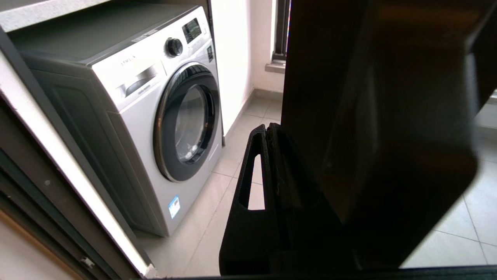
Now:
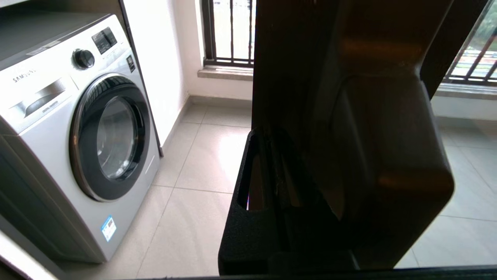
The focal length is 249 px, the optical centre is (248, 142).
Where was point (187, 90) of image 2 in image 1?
[253, 83]
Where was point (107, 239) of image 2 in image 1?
[171, 216]
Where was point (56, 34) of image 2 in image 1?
[154, 23]
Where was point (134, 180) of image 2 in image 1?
[200, 165]
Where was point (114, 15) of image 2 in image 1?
[201, 7]
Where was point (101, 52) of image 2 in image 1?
[188, 41]
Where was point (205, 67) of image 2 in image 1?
[273, 62]
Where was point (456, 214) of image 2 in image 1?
out of view
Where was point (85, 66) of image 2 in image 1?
[175, 54]
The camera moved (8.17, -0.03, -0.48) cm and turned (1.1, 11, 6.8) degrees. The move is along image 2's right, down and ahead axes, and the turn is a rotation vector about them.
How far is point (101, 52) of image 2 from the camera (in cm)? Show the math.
Same point in image 1: (188, 41)
Lens distortion: small
With the camera's turn undone = (188, 41) rotated by (-1.1, -11, -6.8) degrees = (123, 51)
Shift in x = 123 - 101 = 22 px
Pixels from centre = 123 - 248 = -125 px
Depth = (focal length * move right - pixels from centre * move ahead) / shift = (249 * 8.17 - (-125) * (-0.48)) / 22 = (2034.33 - 60) / 22 = 1974.33 / 22 = 89.7 cm
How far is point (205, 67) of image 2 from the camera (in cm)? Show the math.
Same point in image 1: (273, 62)
Lens distortion: small
With the camera's turn undone = (273, 62) rotated by (-1.1, -11, -6.8) degrees = (216, 67)
Shift in x = 216 - 205 = 11 px
Pixels from centre = 216 - 248 = -32 px
Depth = (focal length * move right - pixels from centre * move ahead) / shift = (249 * 8.17 - (-32) * (-0.48)) / 11 = (2034.33 - 15.36) / 11 = 2018.97 / 11 = 183.5 cm
